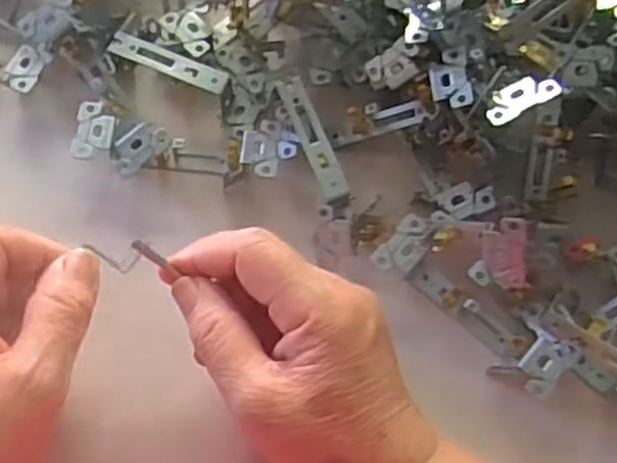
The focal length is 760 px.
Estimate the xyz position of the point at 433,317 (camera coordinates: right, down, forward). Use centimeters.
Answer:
(6.3, 4.4, 38.7)

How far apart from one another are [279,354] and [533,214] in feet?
0.510

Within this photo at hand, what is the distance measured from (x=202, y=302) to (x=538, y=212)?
0.177 metres

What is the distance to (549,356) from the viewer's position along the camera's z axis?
0.359m

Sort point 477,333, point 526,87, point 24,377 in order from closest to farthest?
point 24,377 < point 526,87 < point 477,333

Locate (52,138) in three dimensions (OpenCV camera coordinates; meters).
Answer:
(-0.140, -0.051, 0.420)

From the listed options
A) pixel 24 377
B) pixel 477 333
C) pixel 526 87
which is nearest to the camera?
pixel 24 377

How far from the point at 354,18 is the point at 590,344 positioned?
0.656 feet

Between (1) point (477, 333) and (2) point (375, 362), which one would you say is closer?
(2) point (375, 362)

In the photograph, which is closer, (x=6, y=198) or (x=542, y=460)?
(x=542, y=460)

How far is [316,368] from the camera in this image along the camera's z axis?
29.7 cm

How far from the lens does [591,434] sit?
1.197 feet

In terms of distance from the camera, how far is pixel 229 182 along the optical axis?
1.332 feet

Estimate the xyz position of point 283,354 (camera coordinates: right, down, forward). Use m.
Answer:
(-0.010, 0.050, 0.310)

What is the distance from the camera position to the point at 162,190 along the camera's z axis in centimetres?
40.9

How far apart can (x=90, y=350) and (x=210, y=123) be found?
0.139 metres

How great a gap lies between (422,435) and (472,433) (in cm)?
5.8

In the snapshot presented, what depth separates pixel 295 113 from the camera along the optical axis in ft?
1.301

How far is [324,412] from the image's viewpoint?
0.966 feet

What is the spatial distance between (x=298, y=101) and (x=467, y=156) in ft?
0.309

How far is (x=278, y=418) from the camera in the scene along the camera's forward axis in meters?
0.294

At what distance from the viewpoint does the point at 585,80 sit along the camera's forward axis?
1.208 ft
